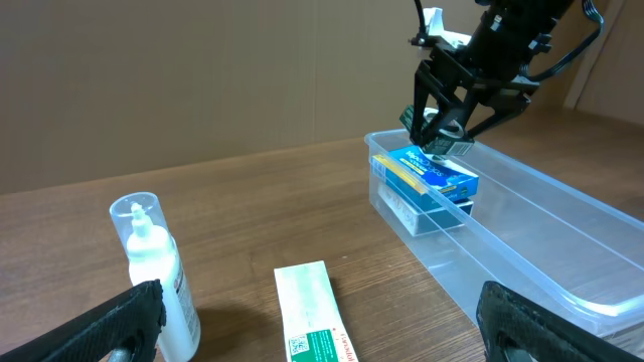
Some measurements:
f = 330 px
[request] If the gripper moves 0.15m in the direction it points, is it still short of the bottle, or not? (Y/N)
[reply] N
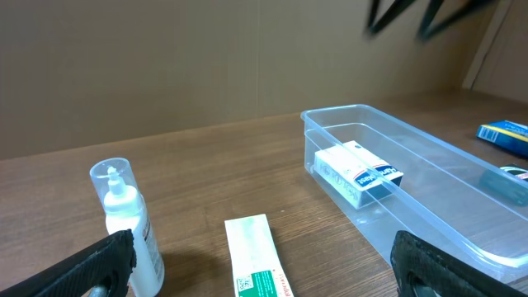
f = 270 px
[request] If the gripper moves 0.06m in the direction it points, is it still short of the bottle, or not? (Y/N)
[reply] Y
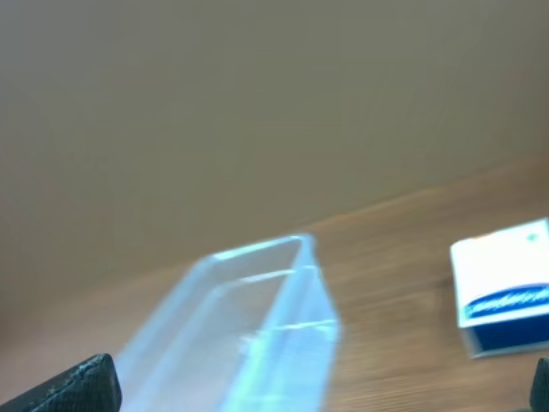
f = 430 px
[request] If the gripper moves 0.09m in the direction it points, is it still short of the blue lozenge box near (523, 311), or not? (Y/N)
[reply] Y
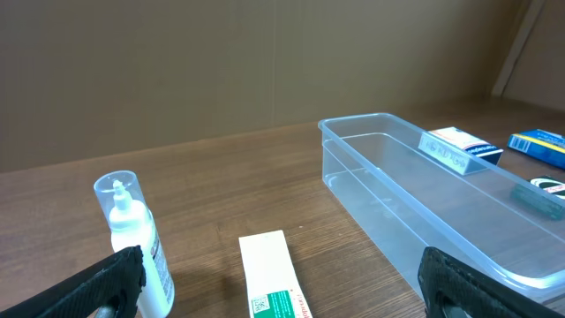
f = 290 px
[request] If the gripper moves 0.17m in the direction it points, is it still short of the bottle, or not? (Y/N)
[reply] N
